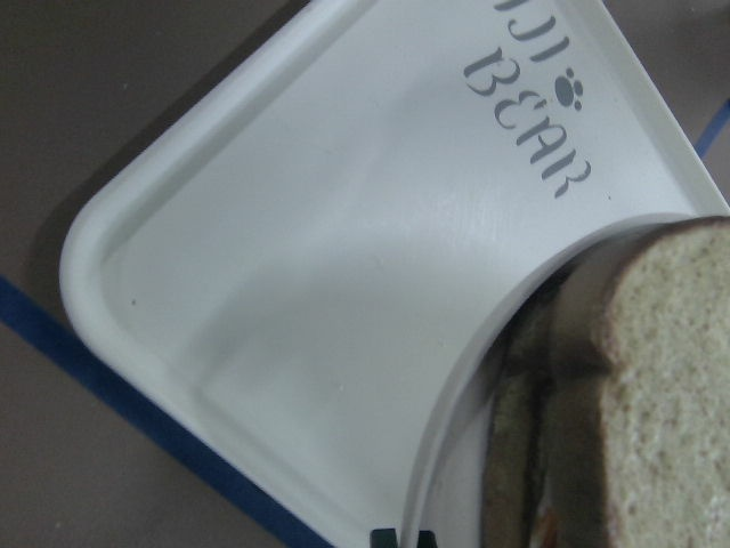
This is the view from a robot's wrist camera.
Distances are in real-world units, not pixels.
Q: How far is the point at <726, 112> located from the point at <575, 75>?
A: 5.2 in
Q: In this image, is the point at <726, 112> over 6.7 in away from the camera? (yes/no)
A: yes
Q: Of the point at <558, 509> and the point at <337, 23>, which one is farther from the camera?
A: the point at <337, 23>
